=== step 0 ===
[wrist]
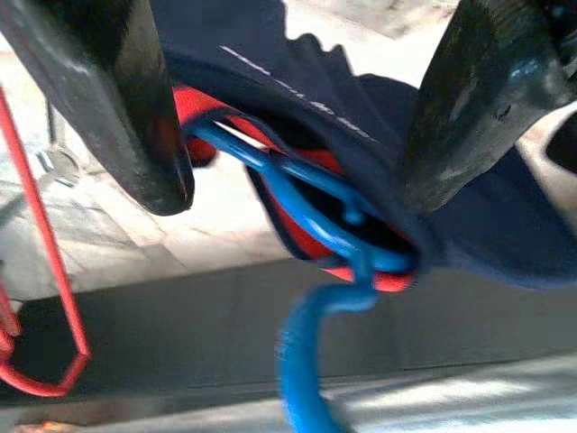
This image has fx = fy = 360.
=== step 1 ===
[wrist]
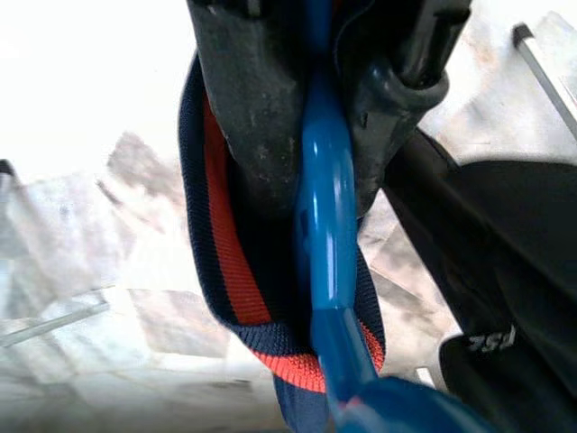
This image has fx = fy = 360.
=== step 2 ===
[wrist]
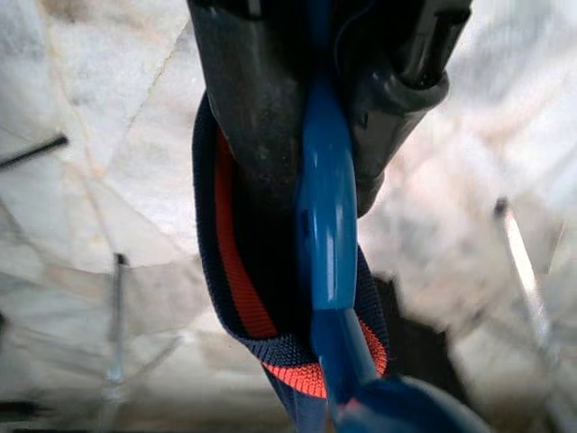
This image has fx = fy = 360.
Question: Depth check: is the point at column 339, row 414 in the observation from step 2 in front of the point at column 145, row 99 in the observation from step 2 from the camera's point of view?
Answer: yes

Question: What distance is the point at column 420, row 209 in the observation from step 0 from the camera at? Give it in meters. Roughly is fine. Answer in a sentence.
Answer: The depth of the point at column 420, row 209 in the observation from step 0 is 0.10 m.

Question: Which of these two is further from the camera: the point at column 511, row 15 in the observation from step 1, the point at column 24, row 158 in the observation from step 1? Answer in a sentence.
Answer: From the camera's viewpoint, the farther of the point at column 511, row 15 in the observation from step 1 and the point at column 24, row 158 in the observation from step 1 is the point at column 24, row 158 in the observation from step 1.

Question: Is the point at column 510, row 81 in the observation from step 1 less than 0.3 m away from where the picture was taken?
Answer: no

